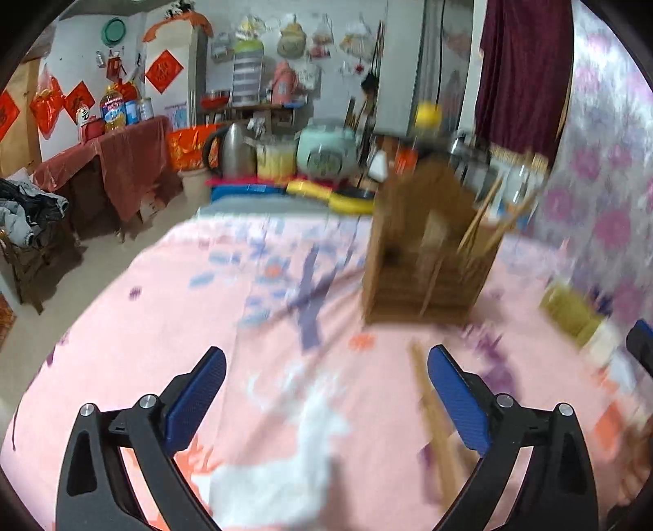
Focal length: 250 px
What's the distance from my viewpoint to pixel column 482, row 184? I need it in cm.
The depth is 78.9 cm.

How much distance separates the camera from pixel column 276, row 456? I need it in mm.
Depth: 163 mm.

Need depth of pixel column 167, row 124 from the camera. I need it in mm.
The depth is 1381 mm.

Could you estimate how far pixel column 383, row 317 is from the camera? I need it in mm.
It's roughly 296 mm from the lens.

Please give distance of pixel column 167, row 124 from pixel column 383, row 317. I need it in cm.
Somewhere around 210.8 cm.

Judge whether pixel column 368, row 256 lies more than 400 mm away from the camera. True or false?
false

